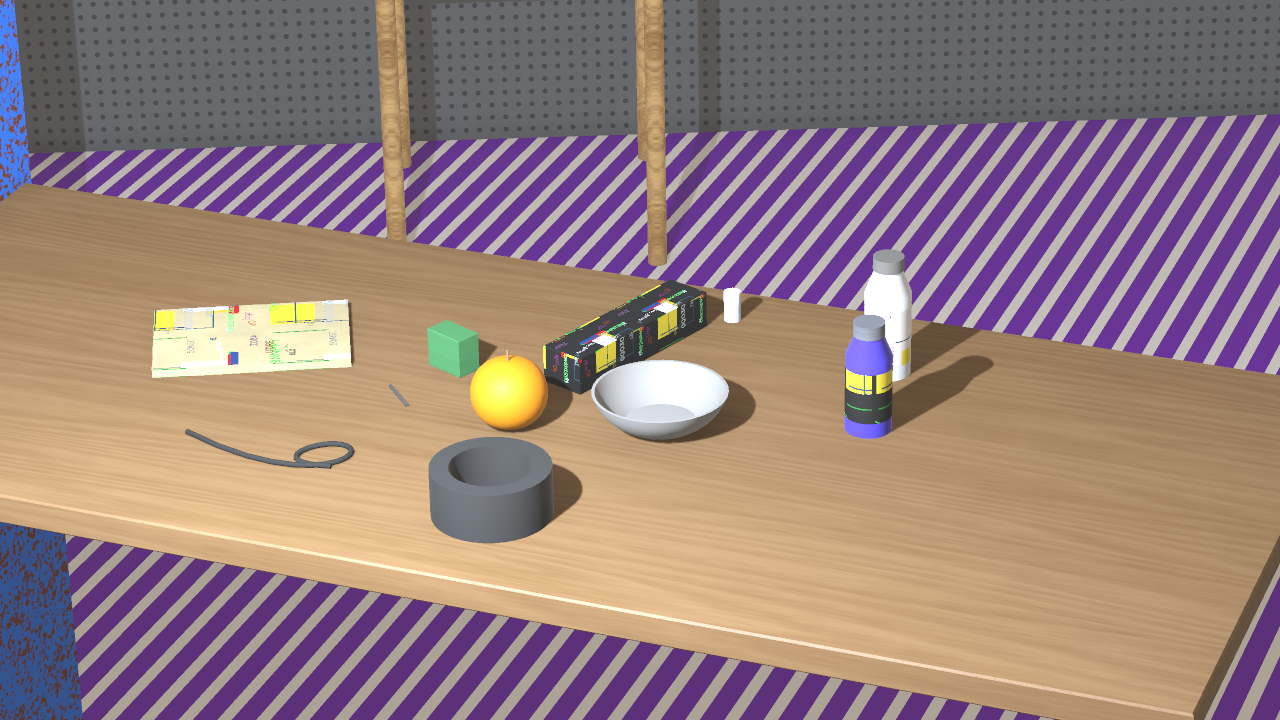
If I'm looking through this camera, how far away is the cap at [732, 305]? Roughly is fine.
13 ft

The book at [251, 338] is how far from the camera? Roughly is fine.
12 ft

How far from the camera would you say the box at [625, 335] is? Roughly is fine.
12 ft

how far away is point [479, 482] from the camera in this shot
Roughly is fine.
12 ft

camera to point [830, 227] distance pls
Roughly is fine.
19 ft

